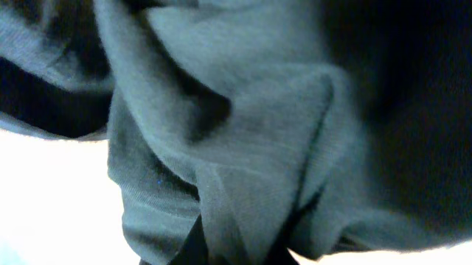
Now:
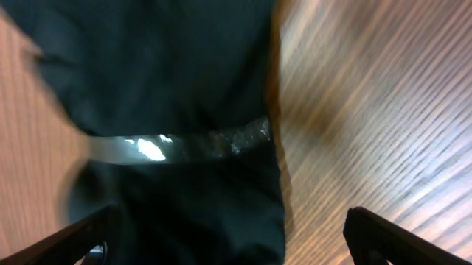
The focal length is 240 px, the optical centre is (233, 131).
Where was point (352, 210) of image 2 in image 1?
on the gripper
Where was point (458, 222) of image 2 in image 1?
out of view
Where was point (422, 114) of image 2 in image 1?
out of view
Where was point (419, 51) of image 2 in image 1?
out of view
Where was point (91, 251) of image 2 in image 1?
on the gripper
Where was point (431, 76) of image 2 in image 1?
out of view
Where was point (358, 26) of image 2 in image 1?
out of view
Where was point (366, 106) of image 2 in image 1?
out of view
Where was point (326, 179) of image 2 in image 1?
out of view
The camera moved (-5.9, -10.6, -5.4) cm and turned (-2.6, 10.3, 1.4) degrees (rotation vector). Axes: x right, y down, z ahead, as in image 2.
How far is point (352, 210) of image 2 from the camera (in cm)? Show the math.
In image 1: it moves with the camera, so can't triangulate
Depth by eye ≈ 9.1 cm
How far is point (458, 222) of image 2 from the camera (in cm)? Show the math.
In image 1: out of view, so can't triangulate
Depth by eye ≈ 11.8 cm
